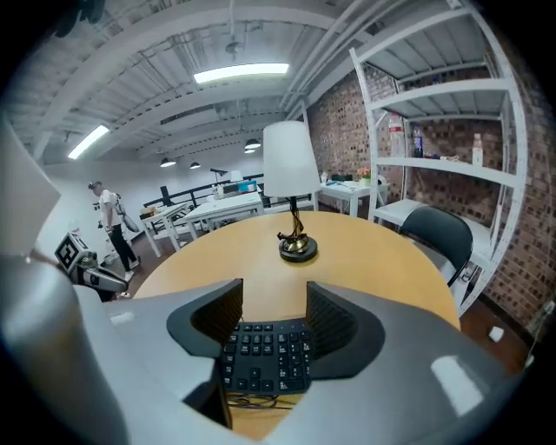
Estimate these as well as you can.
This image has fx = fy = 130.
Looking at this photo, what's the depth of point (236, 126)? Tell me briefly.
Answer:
Point (236, 126) appears at a camera distance of 357.3 centimetres.
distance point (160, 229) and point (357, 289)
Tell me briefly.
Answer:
The real-world distance between point (160, 229) and point (357, 289) is approximately 461.4 centimetres.
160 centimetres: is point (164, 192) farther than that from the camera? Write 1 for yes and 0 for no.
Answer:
1
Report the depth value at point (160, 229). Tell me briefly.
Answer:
From the lens, point (160, 229) is about 313.8 centimetres away.
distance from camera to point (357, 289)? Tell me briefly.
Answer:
The camera is separated from point (357, 289) by 25.6 centimetres.
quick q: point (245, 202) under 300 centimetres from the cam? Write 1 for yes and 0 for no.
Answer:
1
